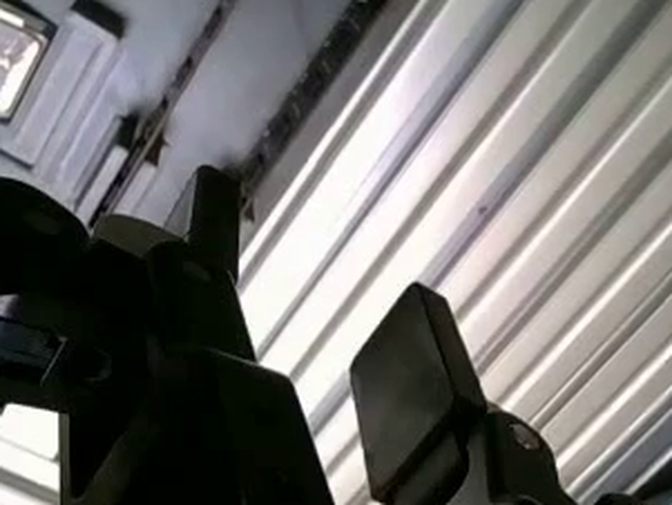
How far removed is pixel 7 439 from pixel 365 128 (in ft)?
0.627

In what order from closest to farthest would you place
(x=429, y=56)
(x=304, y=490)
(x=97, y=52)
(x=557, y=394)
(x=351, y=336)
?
(x=304, y=490) → (x=97, y=52) → (x=429, y=56) → (x=351, y=336) → (x=557, y=394)

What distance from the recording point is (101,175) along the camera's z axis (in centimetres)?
28.8

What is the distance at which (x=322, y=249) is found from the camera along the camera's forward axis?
1.059ft

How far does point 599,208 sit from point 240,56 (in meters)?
0.141

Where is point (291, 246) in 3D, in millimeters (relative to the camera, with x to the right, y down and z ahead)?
(-17, -2, 321)

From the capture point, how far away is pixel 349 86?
0.292 metres

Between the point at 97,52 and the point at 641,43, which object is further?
the point at 641,43

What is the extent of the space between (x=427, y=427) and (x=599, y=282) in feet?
0.756

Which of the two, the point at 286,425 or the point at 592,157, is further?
the point at 592,157

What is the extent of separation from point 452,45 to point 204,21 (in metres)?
0.081

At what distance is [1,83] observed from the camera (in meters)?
0.270

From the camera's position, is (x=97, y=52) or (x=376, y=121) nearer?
(x=97, y=52)

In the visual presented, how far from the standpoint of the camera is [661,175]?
32.4cm

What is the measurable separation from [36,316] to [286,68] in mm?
200

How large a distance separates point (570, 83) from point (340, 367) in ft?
0.438

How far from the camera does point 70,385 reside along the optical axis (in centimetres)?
10.2

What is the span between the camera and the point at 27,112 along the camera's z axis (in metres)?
0.275

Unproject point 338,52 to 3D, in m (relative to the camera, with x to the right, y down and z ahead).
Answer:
(0.000, -0.062, 0.280)

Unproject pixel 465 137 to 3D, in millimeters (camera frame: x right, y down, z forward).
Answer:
(44, -39, 309)

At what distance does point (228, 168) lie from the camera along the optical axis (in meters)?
0.298

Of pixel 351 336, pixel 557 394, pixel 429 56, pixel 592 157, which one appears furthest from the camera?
pixel 557 394

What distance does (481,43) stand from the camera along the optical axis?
0.969 ft
